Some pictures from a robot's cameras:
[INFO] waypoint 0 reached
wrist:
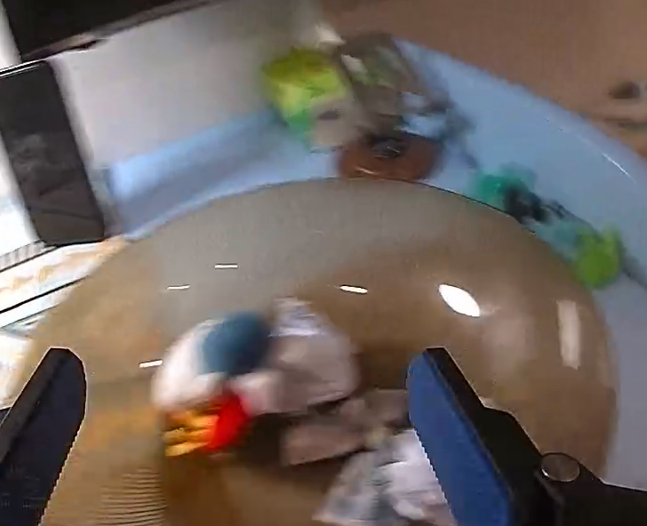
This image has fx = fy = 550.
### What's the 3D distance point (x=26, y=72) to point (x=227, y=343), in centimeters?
Roughly 26.6 centimeters

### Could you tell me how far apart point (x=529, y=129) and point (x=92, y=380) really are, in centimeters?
Roughly 32.4 centimeters

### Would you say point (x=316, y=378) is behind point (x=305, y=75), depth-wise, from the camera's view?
No

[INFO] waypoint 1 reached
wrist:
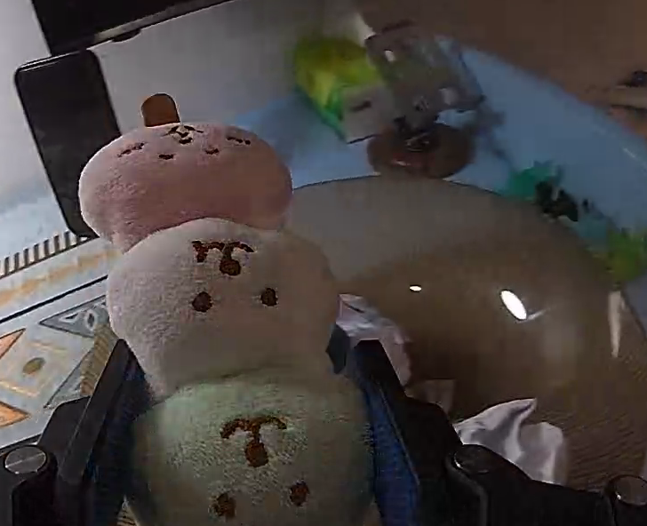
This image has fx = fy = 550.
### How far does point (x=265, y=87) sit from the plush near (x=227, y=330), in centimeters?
Roughly 50.7 centimeters

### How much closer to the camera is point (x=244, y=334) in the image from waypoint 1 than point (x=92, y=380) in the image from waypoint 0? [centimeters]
15.5 centimeters

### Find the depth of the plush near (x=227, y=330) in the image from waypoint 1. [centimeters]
Roughly 10.2 centimeters

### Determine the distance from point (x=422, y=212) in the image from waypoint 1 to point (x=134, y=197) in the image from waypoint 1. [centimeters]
Roughly 22.5 centimeters

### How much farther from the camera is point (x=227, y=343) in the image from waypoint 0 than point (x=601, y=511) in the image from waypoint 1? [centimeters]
16.6 centimeters

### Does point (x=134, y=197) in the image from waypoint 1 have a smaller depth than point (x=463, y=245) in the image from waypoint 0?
Yes

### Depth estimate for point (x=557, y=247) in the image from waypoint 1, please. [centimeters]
Roughly 27.6 centimeters

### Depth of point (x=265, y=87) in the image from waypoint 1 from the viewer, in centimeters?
Roughly 56.5 centimeters

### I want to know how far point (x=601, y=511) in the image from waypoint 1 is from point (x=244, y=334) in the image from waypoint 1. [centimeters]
Roughly 7.2 centimeters

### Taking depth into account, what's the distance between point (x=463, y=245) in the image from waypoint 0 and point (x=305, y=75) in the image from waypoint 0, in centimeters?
Roughly 27.6 centimeters

